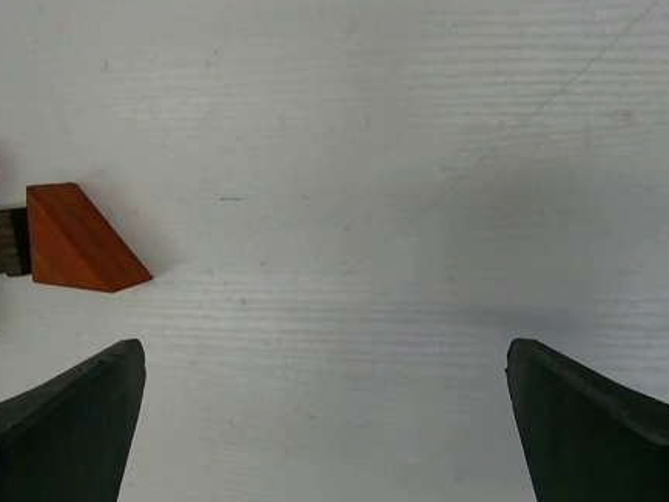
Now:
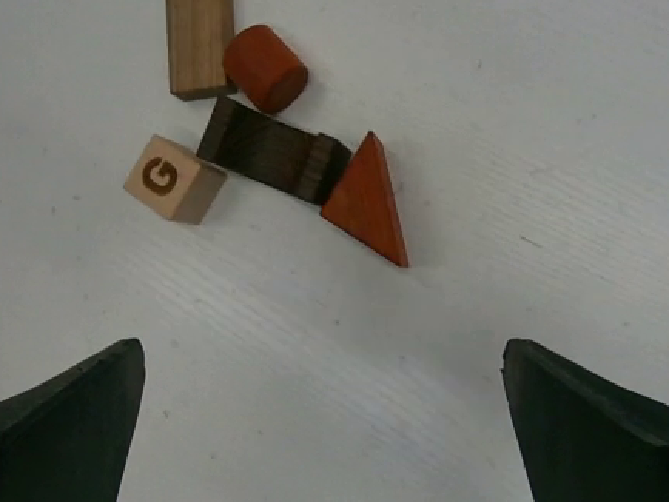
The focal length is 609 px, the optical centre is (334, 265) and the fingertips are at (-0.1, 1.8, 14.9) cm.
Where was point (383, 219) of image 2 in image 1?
[77, 257]
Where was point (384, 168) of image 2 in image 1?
[69, 207]
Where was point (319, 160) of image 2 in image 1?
[7, 236]
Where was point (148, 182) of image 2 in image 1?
out of view
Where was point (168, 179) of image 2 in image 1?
out of view
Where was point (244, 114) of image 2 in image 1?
out of view
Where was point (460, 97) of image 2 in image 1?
[108, 103]
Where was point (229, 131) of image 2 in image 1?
out of view
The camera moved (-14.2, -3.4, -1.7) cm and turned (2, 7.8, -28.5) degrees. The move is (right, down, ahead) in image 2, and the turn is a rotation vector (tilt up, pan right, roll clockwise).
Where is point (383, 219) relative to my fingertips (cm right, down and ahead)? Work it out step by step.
Same point in image 1: (77, 257)
Lens distortion: small
With the camera's turn undone = (77, 257) rotated by (-2, -7.8, 28.5) degrees = (10, 127)
Parallax in x = 10 − 383 = -373 px
Pixels from centre = 10 − 334 = -324 px
Depth = (focal length × move right − pixels from centre × move ahead) / parallax = (609 × (-14.2) − (-324) × (-1.7)) / (-373) = (-8647.8 − 550.8) / (-373) = -9198.6 / (-373) = 24.7 cm
Right of the camera = (x − centre x) × depth / focal length = (383 − 334) × 24.7 / 609 = 2.0 cm
Down from the camera = (y − centre y) × depth / focal length = (219 − 265) × 24.7 / 609 = -1.9 cm
From the fingertips = (right, down, depth) − fingertips = (2.0, -1.9, 24.7) − (-0.1, 1.8, 14.9) = (2.1, -3.7, 9.8) cm
If I closed now, would that point be between the fingertips? no
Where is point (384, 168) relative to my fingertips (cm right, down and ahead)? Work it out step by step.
Same point in image 1: (69, 207)
Lens distortion: small
With the camera's turn undone = (69, 207) rotated by (-2, -7.8, 28.5) degrees = (29, 77)
Parallax in x = 29 − 384 = -355 px
Pixels from centre = 29 − 334 = -305 px
Depth = (focal length × move right − pixels from centre × move ahead) / parallax = (609 × (-14.2) − (-305) × (-1.7)) / (-355) = (-8647.8 − 518.5) / (-355) = -9166.3 / (-355) = 25.8 cm
Right of the camera = (x − centre x) × depth / focal length = (384 − 334) × 25.8 / 609 = 2.1 cm
Down from the camera = (y − centre y) × depth / focal length = (168 − 265) × 25.8 / 609 = -4.1 cm
From the fingertips = (right, down, depth) − fingertips = (2.1, -4.1, 25.8) − (-0.1, 1.8, 14.9) = (2.2, -5.9, 10.9) cm
If I closed now, would that point be between the fingertips? no
